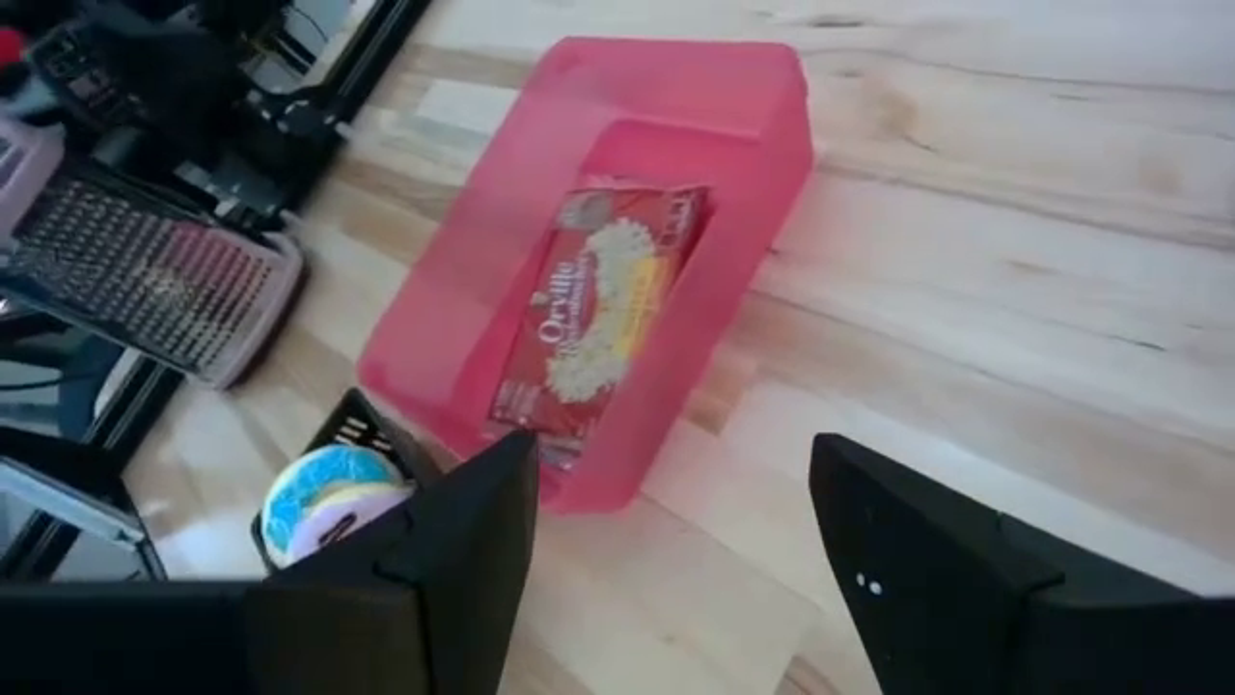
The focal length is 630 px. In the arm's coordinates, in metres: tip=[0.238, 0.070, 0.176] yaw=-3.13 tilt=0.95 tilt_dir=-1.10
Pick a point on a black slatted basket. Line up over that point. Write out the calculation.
Black slatted basket: at (357, 427)
Going straight down, the gripper lands at: (890, 576)
Offset right in the image ≈ -0.294 m
Offset up in the image ≈ 0.102 m
Image right, in the arm's axes = (cos(yaw), sin(yaw)) = (cos(-3.13), sin(-3.13)) = (-1.000, -0.012)
Image up, in the arm's axes = (-sin(yaw), cos(yaw)) = (0.012, -1.000)
Move = offset right × image right + offset up × image up = -0.294 × (-1.000, -0.012) + 0.102 × (0.012, -1.000) = (0.295, -0.098) m
New position = tip + move = (0.238, 0.070) + (0.295, -0.098) = (0.533, -0.028) m
Distance to move = √(0.295² + (-0.098)²) = 0.311 m
Lined up already (within 0.02 m)? 0.311 ≥ 0.02, so no
